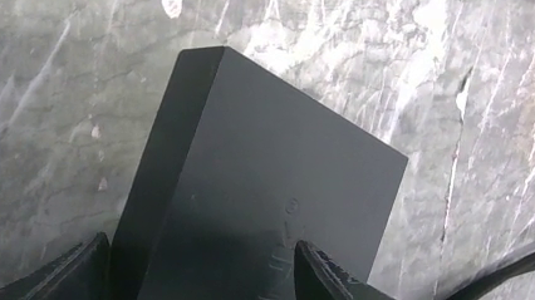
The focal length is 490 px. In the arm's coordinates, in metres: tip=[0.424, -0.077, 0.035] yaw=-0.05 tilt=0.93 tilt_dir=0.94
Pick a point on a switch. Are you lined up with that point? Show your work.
Switch: at (261, 190)
Where the gripper would land if it went straight down: (201, 251)
Gap right in the image ≈ 0.017 m
Gap up in the image ≈ 0.018 m
Image right, in the arm's axes = (cos(yaw), sin(yaw)) = (cos(-0.05), sin(-0.05)) = (0.999, -0.050)
Image up, in the arm's axes = (-sin(yaw), cos(yaw)) = (0.050, 0.999)
Move = gap right × image right + gap up × image up = 0.017 × (0.999, -0.050) + 0.018 × (0.050, 0.999) = (0.018, 0.017) m
New position = tip + move = (0.424, -0.077) + (0.018, 0.017) = (0.442, -0.060) m
Distance to move = √(0.018² + 0.017²) = 0.025 m
Lined up (within 0.02 m)? 0.025 ≥ 0.02, so no
